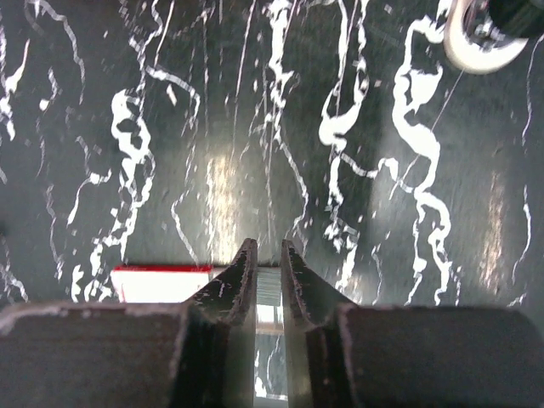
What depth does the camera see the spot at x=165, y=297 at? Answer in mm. Looks like 214 millimetres.
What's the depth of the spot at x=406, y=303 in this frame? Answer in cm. The spot at x=406, y=303 sits about 19.8 centimetres away.
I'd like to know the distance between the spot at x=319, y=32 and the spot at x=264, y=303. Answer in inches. Looks like 6.3 inches.
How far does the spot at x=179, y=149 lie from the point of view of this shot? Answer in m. It's roughly 0.205 metres from the lens.
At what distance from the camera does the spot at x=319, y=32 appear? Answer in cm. It's about 17.8 centimetres away.
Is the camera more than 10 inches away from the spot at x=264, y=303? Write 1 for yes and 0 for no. 0
